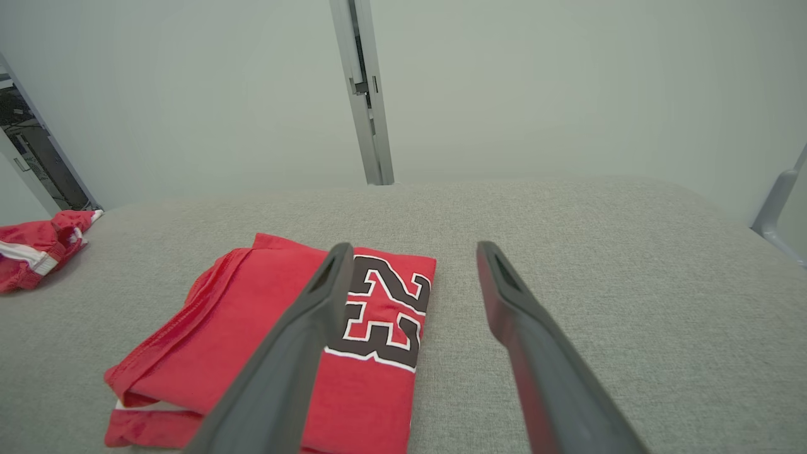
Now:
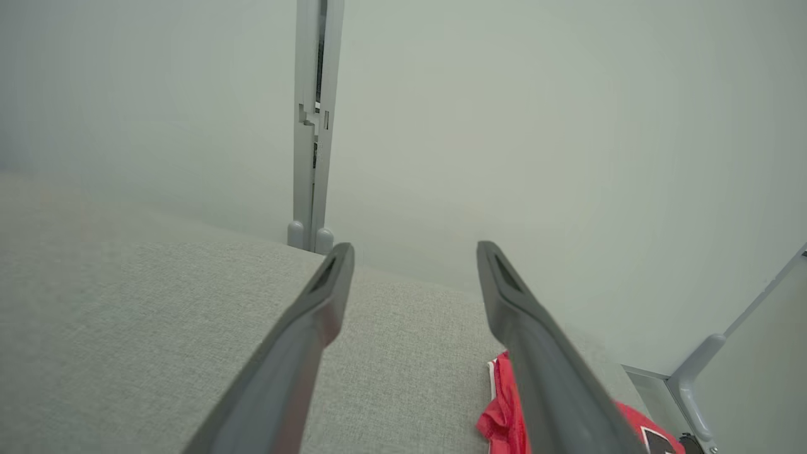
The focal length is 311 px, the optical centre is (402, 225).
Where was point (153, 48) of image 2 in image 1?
[220, 74]
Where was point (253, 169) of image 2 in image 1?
[325, 150]
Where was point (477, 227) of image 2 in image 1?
[530, 135]
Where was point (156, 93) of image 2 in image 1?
[231, 112]
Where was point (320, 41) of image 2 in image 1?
[353, 18]
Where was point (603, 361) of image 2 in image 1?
[676, 186]
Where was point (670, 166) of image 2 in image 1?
[694, 18]
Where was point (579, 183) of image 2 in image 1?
[613, 63]
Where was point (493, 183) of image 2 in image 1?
[535, 89]
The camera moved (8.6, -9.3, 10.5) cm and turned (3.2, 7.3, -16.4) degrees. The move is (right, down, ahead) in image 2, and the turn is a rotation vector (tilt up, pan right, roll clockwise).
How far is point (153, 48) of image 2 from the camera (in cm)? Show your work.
Match in image 1: (220, 74)
Lens distortion: too large to triangulate
Depth ≈ 60.6 cm
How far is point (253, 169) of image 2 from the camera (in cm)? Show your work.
Match in image 1: (325, 150)
Lens distortion: small
Corrected for the turn = (325, 150) rotated by (-3.2, -7.3, 16.4) degrees = (306, 141)
Disparity in x = 306 − 253 = 53 px
Pixels from centre = 306 − 402 = -96 px
Depth = (focal length × move right − pixels from centre × move ahead) / disparity = (311 × 8.6 − (-96) × 10.5) / 53 = (2674.6 − (-1008)) / 53 = 3682.6 / 53 = 69.5 cm
